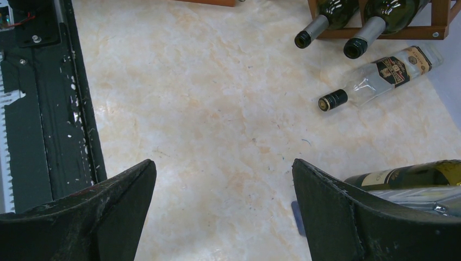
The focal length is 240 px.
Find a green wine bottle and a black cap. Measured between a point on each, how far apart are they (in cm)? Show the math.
Green wine bottle: pixel (336, 11), depth ~ 43.2 cm
Black cap: pixel (335, 99), depth ~ 43.3 cm
Gap across the image ~ 16.4 cm
Depth gap = 43.3 - 43.2 = 0.1 cm
Straight-line distance = sqrt(gap across the image**2 + depth gap**2) = sqrt(16.4**2 + 0.1**2) = 16.4 cm
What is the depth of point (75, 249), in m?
0.07
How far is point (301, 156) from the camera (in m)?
0.44
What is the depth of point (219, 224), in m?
0.39
